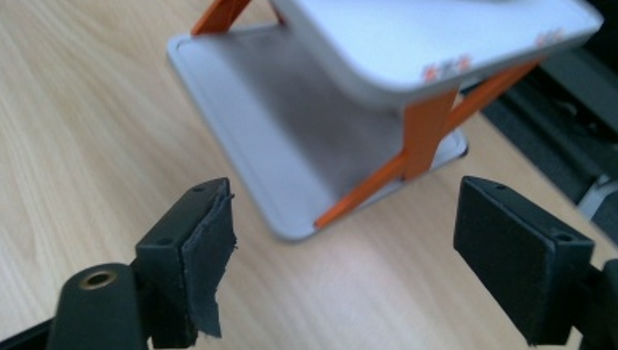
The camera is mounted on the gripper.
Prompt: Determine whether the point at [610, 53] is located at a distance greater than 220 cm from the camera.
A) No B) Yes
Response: A

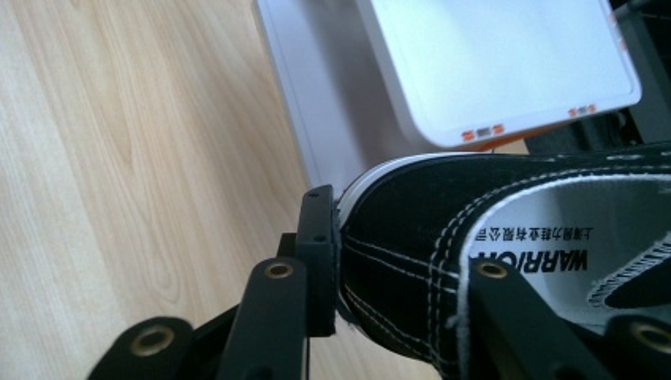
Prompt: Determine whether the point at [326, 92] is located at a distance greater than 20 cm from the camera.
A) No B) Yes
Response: B

